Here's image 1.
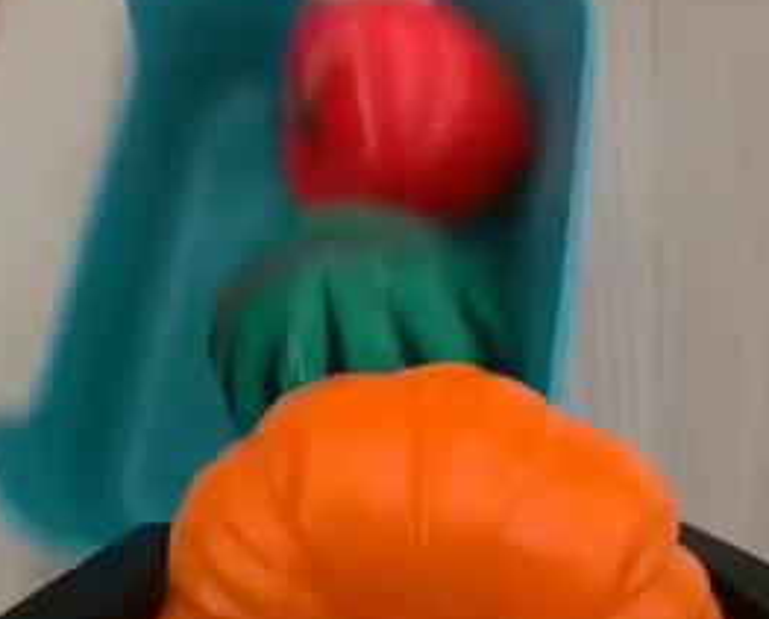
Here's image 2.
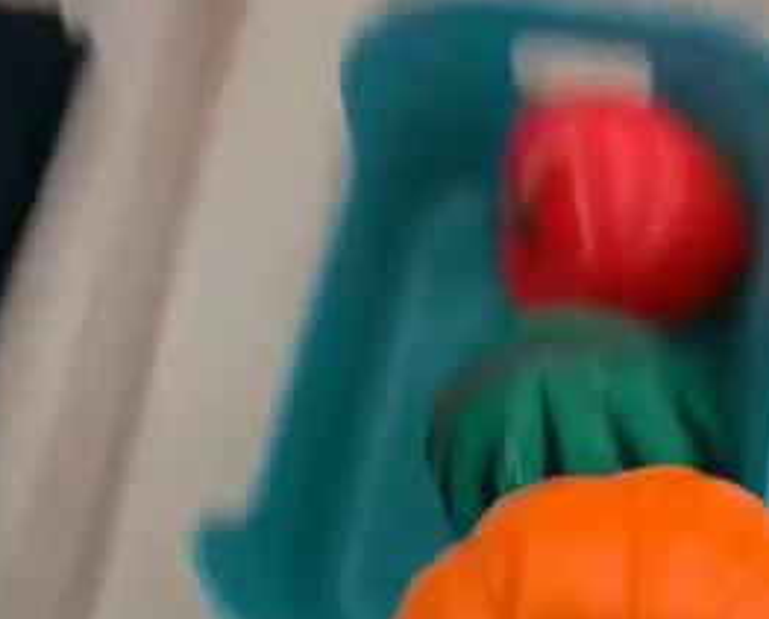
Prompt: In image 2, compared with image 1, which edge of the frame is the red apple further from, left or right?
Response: Left

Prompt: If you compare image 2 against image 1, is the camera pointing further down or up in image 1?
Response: Down

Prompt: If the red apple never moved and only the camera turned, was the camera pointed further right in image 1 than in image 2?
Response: Yes

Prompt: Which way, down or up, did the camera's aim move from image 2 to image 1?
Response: Down

